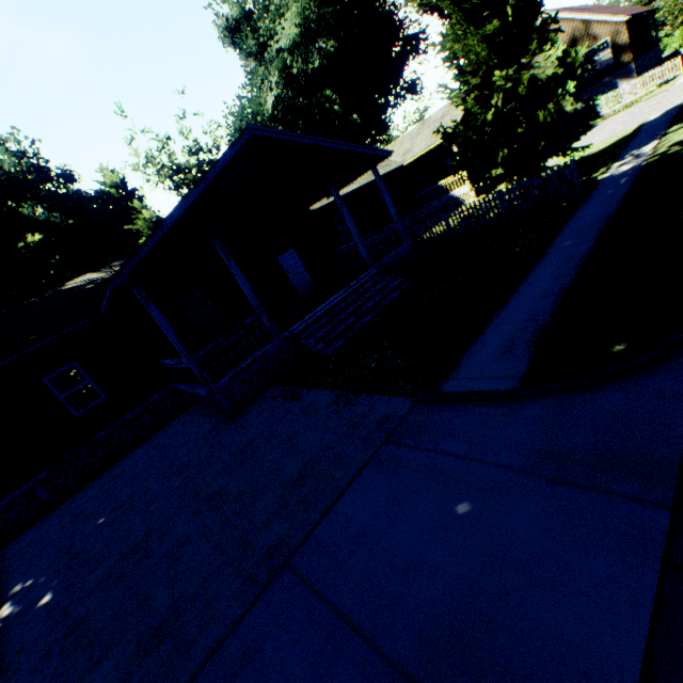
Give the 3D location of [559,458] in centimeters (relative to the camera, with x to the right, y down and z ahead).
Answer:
(228, 122, 356)

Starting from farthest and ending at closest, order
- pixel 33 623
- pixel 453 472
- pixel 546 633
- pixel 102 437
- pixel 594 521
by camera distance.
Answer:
pixel 102 437 → pixel 33 623 → pixel 453 472 → pixel 594 521 → pixel 546 633

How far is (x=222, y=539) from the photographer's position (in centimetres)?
524

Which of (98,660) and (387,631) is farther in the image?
(98,660)

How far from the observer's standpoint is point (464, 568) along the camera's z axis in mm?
3078

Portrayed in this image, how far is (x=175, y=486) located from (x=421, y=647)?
6693mm

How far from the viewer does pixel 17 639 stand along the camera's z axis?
5.63 meters

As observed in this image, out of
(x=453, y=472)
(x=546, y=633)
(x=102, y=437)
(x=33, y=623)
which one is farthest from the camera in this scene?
(x=102, y=437)

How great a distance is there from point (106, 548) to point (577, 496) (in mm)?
8259

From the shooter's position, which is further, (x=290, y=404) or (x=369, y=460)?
(x=290, y=404)

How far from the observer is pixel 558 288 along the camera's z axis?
260 inches

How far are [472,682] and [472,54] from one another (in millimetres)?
17207

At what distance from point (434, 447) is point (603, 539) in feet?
6.73

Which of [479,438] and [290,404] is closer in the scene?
[479,438]

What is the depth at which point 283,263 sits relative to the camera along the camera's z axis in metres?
16.6

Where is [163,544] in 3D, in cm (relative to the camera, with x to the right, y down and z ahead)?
(-308, 352, 591)

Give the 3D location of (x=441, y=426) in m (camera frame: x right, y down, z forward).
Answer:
(1.44, 1.23, 4.94)

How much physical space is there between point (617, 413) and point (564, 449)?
0.72m

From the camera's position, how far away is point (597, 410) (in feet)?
12.6

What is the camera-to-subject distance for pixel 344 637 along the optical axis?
3082 millimetres

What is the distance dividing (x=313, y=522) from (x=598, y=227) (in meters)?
9.13

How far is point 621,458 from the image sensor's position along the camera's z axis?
3248mm

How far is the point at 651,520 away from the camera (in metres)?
2.71
